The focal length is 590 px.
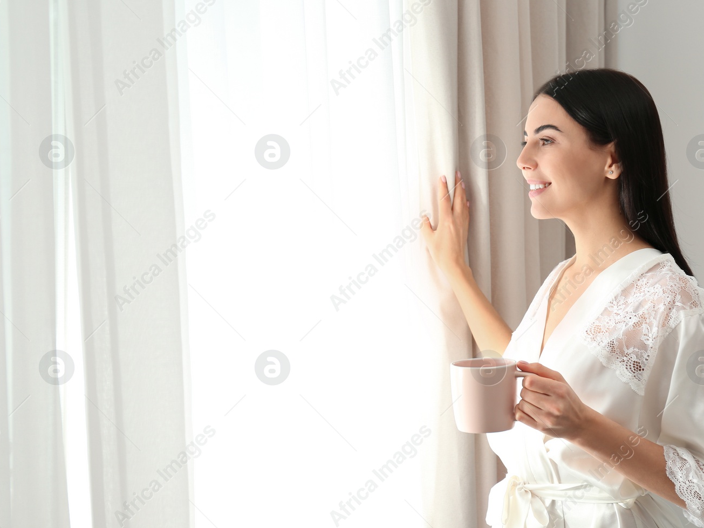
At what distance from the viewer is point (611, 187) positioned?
1117mm

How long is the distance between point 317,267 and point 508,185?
0.54 m

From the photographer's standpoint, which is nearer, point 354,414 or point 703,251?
point 354,414

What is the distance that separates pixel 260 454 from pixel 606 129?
0.86 metres

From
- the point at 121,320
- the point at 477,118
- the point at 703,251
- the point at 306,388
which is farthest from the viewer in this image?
the point at 703,251

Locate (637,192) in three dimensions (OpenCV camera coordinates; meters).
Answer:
(0.53, -0.13, 1.08)

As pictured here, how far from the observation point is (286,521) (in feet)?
3.60

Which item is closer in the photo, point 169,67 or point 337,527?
point 169,67

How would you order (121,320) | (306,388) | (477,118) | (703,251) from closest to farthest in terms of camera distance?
(121,320) → (306,388) → (477,118) → (703,251)

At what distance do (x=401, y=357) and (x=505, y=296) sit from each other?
32 centimetres

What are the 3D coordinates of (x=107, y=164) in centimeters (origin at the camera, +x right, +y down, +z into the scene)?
(-36, -15, 88)

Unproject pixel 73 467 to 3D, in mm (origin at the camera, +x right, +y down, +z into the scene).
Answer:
(-412, 302, 905)

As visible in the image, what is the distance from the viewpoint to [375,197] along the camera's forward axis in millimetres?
1228

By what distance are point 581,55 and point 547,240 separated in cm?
56

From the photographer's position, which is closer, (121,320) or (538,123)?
(121,320)

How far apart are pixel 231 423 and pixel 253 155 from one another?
0.47 m

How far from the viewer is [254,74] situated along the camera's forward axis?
1.07 metres

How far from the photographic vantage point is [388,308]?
4.11ft

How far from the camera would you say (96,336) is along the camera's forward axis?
0.87 m

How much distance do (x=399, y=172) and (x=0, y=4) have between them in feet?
2.42

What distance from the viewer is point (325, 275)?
116 centimetres

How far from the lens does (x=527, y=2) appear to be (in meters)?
1.46

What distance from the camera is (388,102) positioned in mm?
1224
